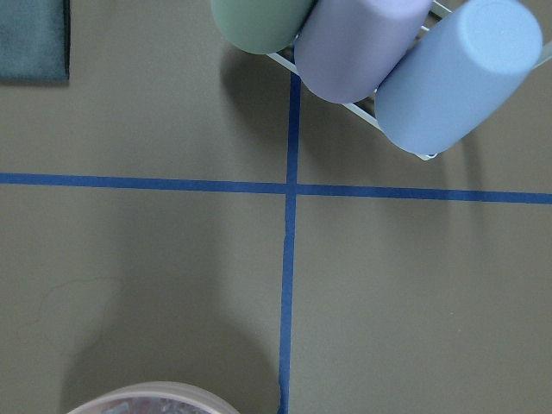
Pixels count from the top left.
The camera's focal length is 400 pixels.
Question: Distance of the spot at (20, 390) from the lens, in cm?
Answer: 36.4 centimetres from the camera.

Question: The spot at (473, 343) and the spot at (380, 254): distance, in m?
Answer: About 0.120 metres, straight-line.

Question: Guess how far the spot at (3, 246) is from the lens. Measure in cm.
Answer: The depth is 37.1 centimetres.

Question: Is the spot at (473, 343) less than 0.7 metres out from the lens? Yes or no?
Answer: yes

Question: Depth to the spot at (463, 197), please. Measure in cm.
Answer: Looks like 38.3 centimetres.

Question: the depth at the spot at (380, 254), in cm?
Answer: Around 37.8 centimetres.

